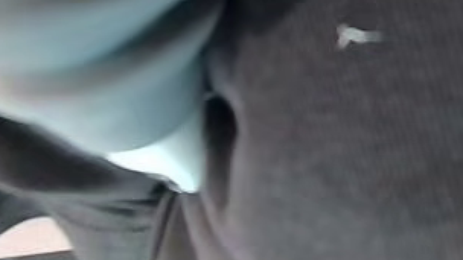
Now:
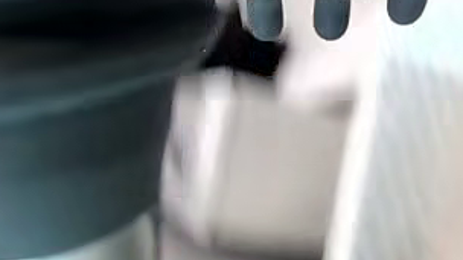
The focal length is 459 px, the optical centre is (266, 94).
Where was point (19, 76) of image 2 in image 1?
moved
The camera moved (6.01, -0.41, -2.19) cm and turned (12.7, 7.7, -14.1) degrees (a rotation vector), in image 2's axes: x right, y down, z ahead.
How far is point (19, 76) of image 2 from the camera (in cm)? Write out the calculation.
Match in image 1: it moved, so can't triangulate
Depth by eye ≈ 5.5 cm
